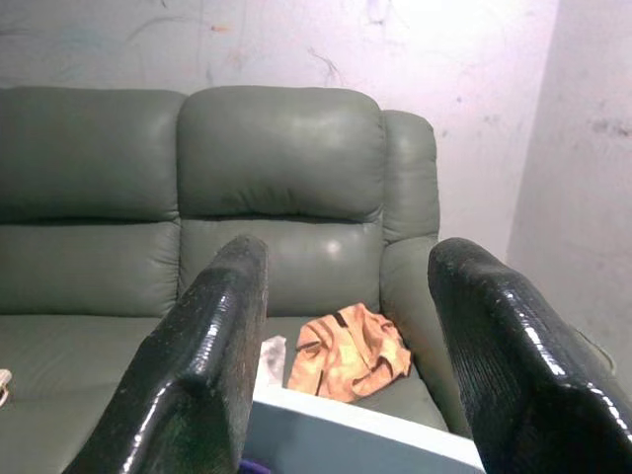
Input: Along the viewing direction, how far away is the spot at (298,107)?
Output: about 100.1 cm
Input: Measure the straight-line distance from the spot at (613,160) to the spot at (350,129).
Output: about 62.7 cm
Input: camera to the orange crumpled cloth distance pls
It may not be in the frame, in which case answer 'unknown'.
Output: about 81.4 cm
